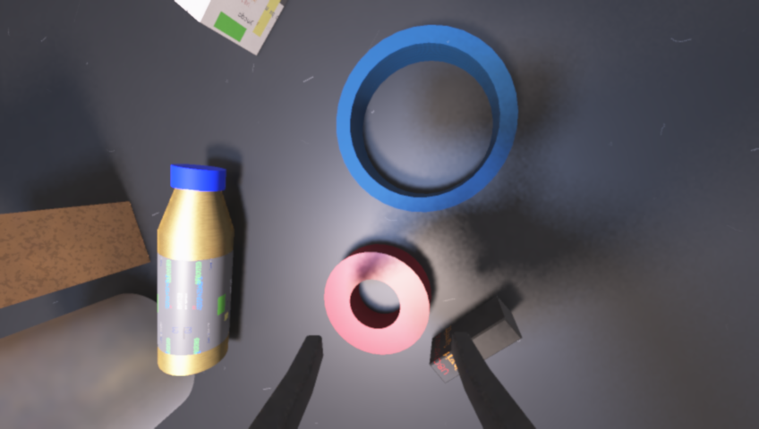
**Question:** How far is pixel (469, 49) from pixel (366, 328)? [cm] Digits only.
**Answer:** 16.3

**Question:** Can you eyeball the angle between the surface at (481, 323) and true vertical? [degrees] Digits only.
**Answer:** 0

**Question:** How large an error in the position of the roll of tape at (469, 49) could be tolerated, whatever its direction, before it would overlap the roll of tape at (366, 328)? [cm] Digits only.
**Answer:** 2.9

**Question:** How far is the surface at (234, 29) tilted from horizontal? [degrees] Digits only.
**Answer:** 90

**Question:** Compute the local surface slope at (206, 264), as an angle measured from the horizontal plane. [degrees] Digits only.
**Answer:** 59

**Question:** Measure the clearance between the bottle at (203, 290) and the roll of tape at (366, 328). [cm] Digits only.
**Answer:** 7.3

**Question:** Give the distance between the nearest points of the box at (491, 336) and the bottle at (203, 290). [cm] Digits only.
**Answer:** 14.4

